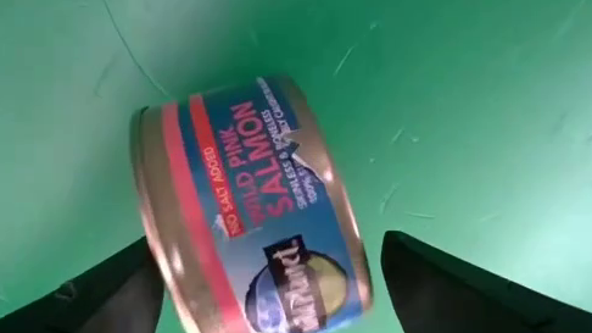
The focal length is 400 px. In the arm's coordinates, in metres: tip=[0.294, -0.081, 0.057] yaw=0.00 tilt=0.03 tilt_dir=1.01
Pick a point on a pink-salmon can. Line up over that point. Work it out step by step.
Pink-salmon can: at (249, 217)
Spot straight below the gripper: (284, 253)
Offset right in the picture ≈ -0.010 m
Offset up in the picture ≈ 0.018 m
Picture right, in the arm's axes = (cos(yaw), sin(yaw)) = (cos(0.00), sin(0.00)) = (1.000, 0.000)
Picture up, in the arm's axes = (-sin(yaw), cos(yaw)) = (0.000, 1.000)
Move = offset right × picture right + offset up × picture up = -0.010 × (1.000, 0.000) + 0.018 × (0.000, 1.000) = (-0.010, 0.018) m
Target = tip + move = (0.294, -0.081) + (-0.010, 0.018) = (0.284, -0.063) m
Length of the move = √((-0.010)² + 0.018²) = 0.021 m
Already lined up (within 0.02 m)? 0.021 ≥ 0.02, so no
